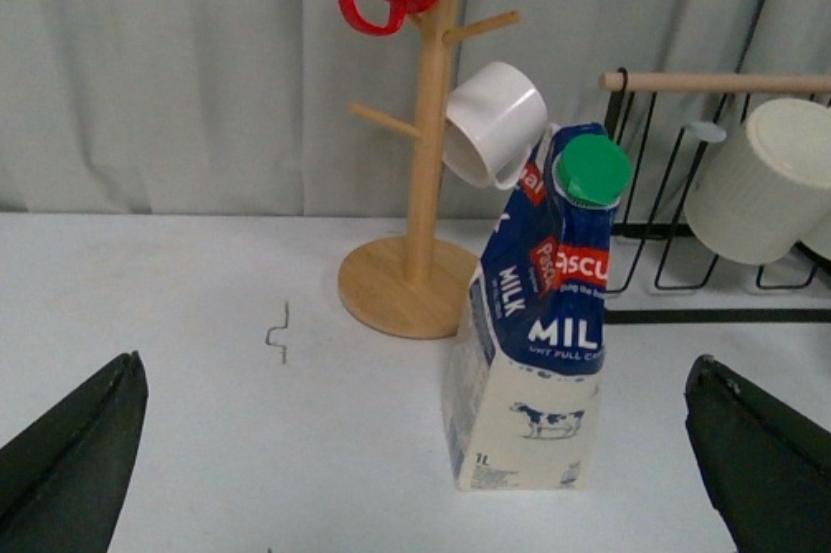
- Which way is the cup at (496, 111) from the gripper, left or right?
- right
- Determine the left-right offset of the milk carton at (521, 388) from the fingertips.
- right by 7.6cm
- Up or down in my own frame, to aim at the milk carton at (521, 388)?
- down
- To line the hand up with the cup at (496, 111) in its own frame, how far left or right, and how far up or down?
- right by 9.8cm / down by 9.4cm
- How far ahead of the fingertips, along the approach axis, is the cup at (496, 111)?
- approximately 35.8cm
